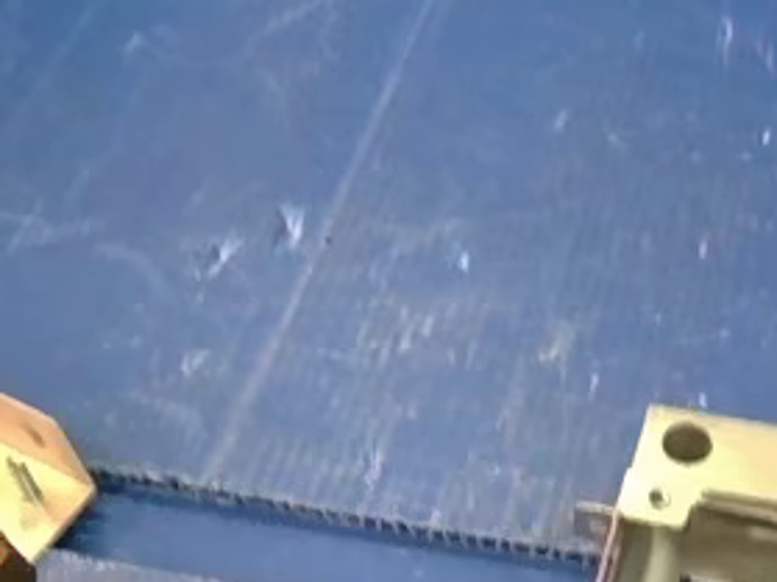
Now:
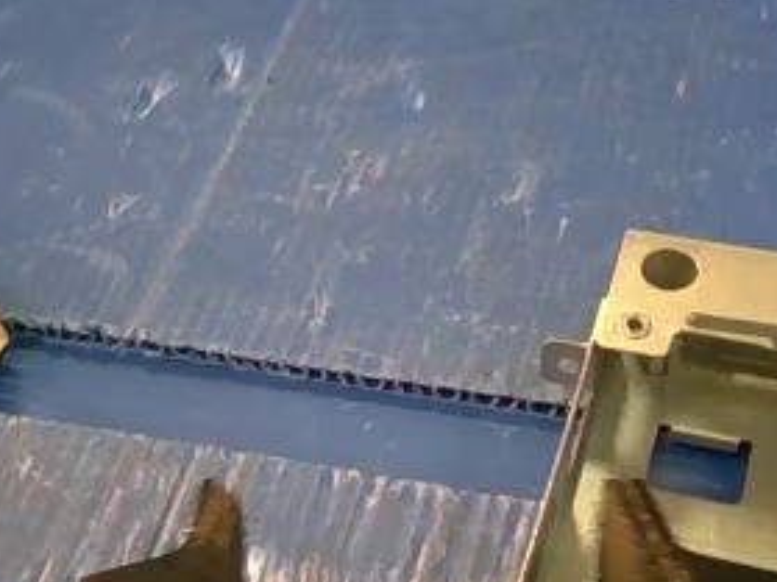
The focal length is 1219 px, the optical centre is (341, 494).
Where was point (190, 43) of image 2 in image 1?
[255, 202]
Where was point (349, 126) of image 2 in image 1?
[400, 284]
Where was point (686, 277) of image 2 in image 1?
[702, 451]
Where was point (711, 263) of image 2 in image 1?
[724, 438]
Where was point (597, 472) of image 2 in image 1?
out of view
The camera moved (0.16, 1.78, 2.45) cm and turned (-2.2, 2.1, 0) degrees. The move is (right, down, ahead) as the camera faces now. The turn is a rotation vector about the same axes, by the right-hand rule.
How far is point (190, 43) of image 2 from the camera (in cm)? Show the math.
Match in image 1: (255, 202)
Lens distortion: small
Without the rotation = (255, 202) rotated by (2.2, -2.1, 0) degrees = (209, 151)
Shift in y = 151 - 43 = 108 px
Pixels from centre = 151 - 494 = -343 px
Depth = (focal length × move down - pixels from centre × move ahead) / shift = (1219 × 1.78 - (-343) × 2.45) / 108 = (2169.82 - (-840.35)) / 108 = 3010.17 / 108 = 27.9 cm
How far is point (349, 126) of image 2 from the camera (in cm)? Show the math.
Match in image 1: (400, 284)
Lens distortion: small
Without the rotation = (400, 284) rotated by (2.2, -2.1, 0) degrees = (356, 236)
Shift in y = 236 - 126 = 110 px
Pixels from centre = 236 - 494 = -258 px
Depth = (focal length × move down - pixels from centre × move ahead) / shift = (1219 × 1.78 - (-258) × 2.45) / 110 = (2169.82 - (-632.1)) / 110 = 2801.92 / 110 = 25.5 cm
